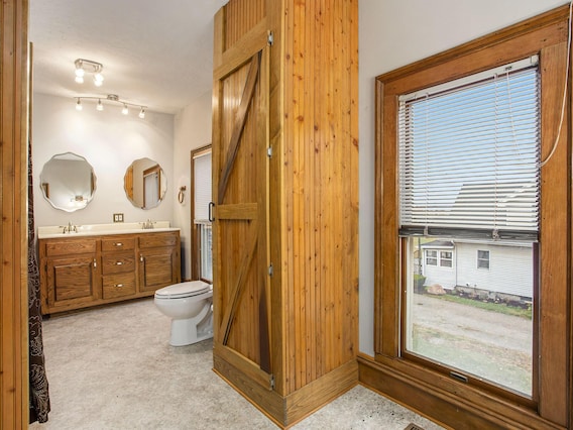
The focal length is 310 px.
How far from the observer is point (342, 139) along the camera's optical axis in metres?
2.12

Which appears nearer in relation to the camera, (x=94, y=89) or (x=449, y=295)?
(x=449, y=295)

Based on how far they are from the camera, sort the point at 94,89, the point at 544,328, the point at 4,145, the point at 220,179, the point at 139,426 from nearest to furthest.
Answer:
the point at 4,145
the point at 544,328
the point at 139,426
the point at 220,179
the point at 94,89

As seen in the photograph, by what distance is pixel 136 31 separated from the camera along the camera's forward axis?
275 cm

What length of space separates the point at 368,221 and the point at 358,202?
0.16 metres

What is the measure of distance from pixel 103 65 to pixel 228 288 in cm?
282

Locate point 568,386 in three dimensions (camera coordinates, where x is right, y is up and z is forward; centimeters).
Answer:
(125, -76, 135)

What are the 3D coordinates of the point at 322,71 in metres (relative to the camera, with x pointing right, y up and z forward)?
(0.23, 0.91, 1.97)

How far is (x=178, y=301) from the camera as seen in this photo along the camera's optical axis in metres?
2.80

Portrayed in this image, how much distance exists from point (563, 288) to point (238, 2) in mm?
2583

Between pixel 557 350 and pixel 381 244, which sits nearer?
pixel 557 350

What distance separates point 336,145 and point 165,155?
371 centimetres

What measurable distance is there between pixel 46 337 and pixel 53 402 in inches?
53.6

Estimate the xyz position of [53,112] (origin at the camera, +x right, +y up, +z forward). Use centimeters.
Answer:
(-303, 134, 413)

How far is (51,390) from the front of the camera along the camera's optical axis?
2207mm

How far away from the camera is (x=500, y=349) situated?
63.9 inches

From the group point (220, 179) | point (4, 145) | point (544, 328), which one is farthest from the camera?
point (220, 179)

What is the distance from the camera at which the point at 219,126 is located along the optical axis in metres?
2.37

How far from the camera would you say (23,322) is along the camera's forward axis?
48.6 inches

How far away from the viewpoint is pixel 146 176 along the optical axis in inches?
191

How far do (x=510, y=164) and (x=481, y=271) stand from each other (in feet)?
1.93

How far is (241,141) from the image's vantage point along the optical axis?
2.15m

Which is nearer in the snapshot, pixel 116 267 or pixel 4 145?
pixel 4 145
